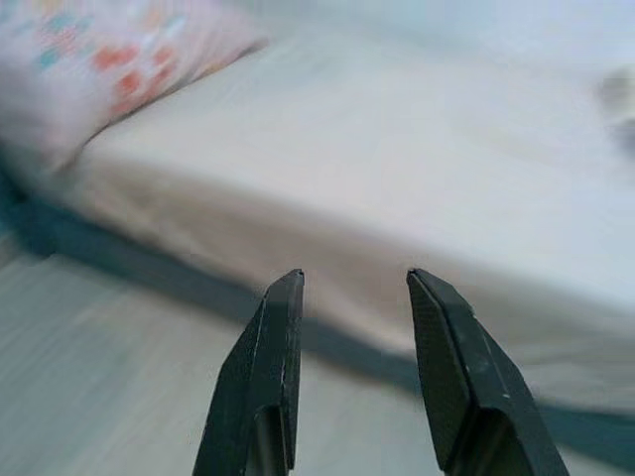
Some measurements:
What's nearer the camera in this picture, pixel (370, 409) or pixel (258, 363)?
pixel (258, 363)
I'd like to know the distance between pixel (29, 183) and pixel (132, 396). I need it in inches.
20.1 inches
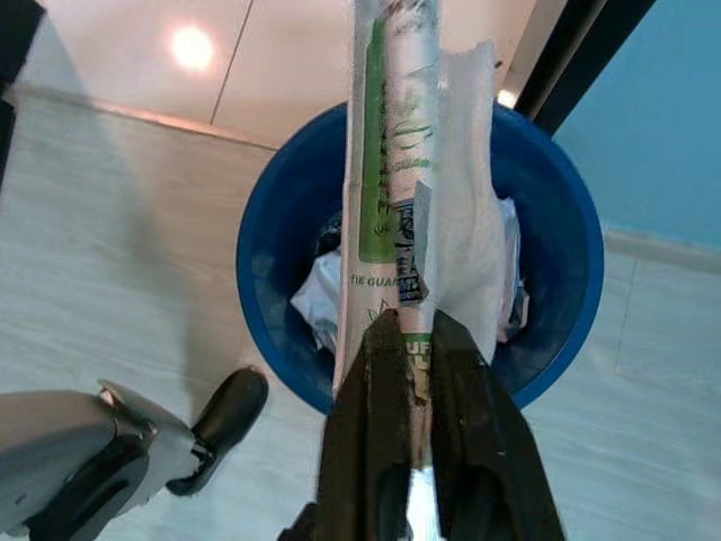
What's nearer the camera in this picture, pixel (334, 248) or pixel (158, 469)?
pixel (158, 469)
I'd like to know the distance between pixel (334, 248) and pixel (461, 440). I need it in inches.
18.3 inches
